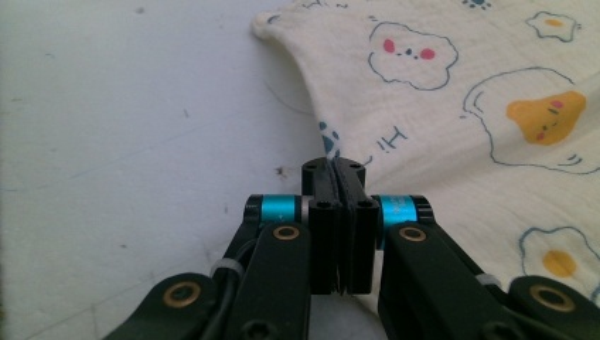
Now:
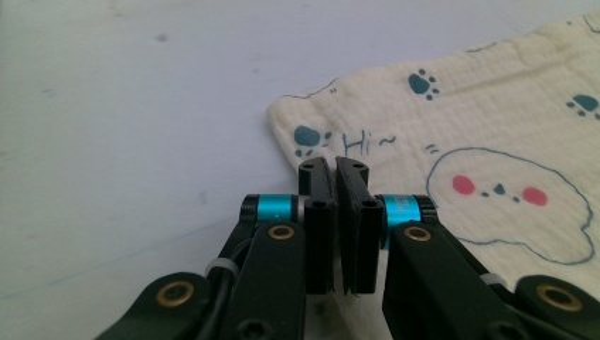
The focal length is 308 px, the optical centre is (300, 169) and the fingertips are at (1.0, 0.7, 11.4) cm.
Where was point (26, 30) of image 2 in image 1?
[22, 12]
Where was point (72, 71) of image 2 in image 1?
[68, 39]
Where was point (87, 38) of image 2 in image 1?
[76, 14]
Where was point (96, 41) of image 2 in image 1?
[85, 16]
